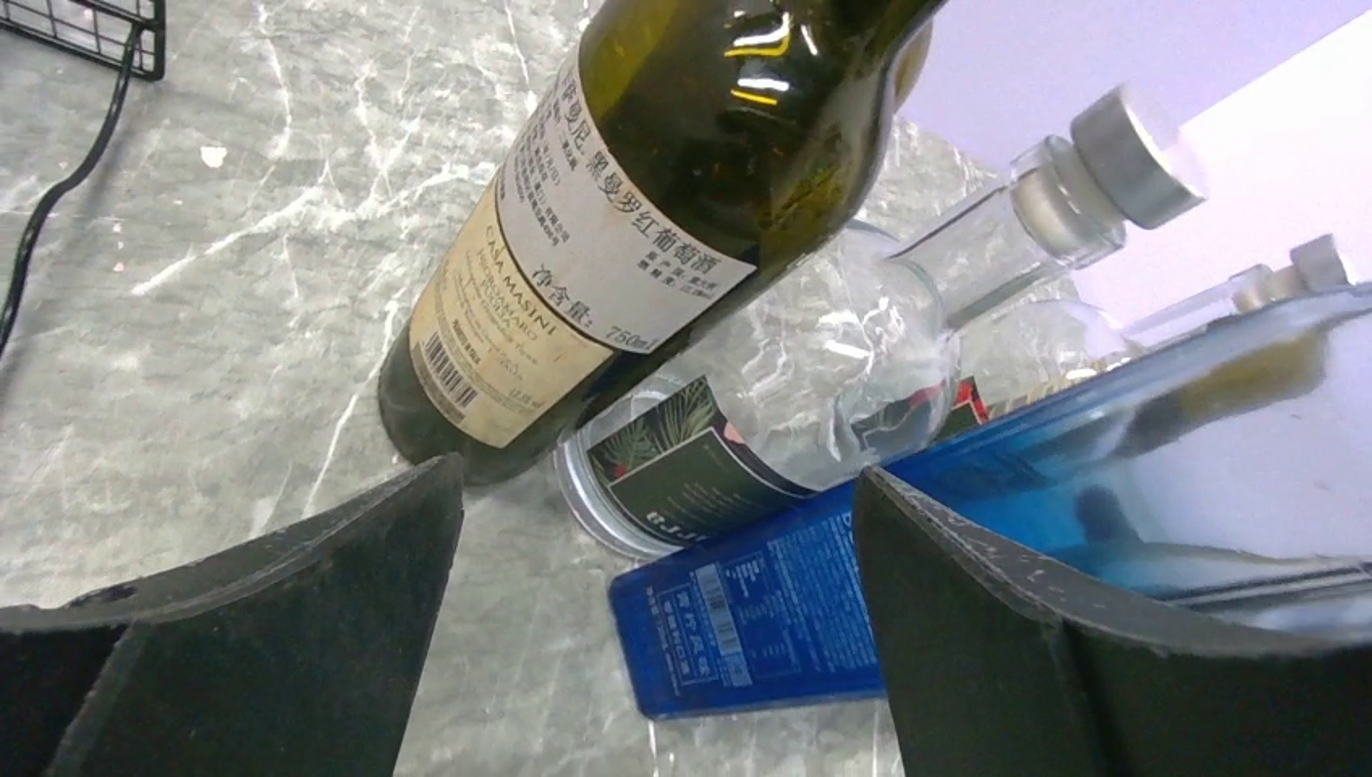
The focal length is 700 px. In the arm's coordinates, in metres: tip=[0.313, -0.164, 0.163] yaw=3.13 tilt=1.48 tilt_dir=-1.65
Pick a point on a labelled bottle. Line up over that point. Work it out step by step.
Labelled bottle: at (808, 395)
Going straight down, the gripper lands at: (428, 619)
Error right in the picture ≈ 0.062 m
Error up in the picture ≈ 0.051 m
Picture right, in the arm's axes = (cos(yaw), sin(yaw)) = (cos(3.13), sin(3.13)) = (-1.000, 0.012)
Picture up, in the arm's axes = (-sin(yaw), cos(yaw)) = (-0.012, -1.000)
Move = error right × picture right + error up × picture up = 0.062 × (-1.000, 0.012) + 0.051 × (-0.012, -1.000) = (-0.063, -0.050) m
New position = tip + move = (0.313, -0.164) + (-0.063, -0.050) = (0.250, -0.214) m
Length of the move = √((-0.063)² + (-0.050)²) = 0.080 m
Lined up already (within 0.02 m)? 0.080 ≥ 0.02, so no
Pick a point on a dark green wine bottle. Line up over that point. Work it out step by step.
Dark green wine bottle: at (688, 170)
Going straight down, the gripper lands at: (428, 619)
Error right in the picture ≈ -0.020 m (measured in the arm's xy plane; from this camera angle, the point appears right of the landing spot)
Error up in the picture ≈ 0.047 m
Picture right, in the arm's axes = (cos(yaw), sin(yaw)) = (cos(3.13), sin(3.13)) = (-1.000, 0.012)
Picture up, in the arm's axes = (-sin(yaw), cos(yaw)) = (-0.012, -1.000)
Move = error right × picture right + error up × picture up = -0.020 × (-1.000, 0.012) + 0.047 × (-0.012, -1.000) = (0.019, -0.047) m
New position = tip + move = (0.313, -0.164) + (0.019, -0.047) = (0.332, -0.211) m
Length of the move = √(0.019² + (-0.047)²) = 0.051 m
Lined up already (within 0.02 m)? 0.051 ≥ 0.02, so no
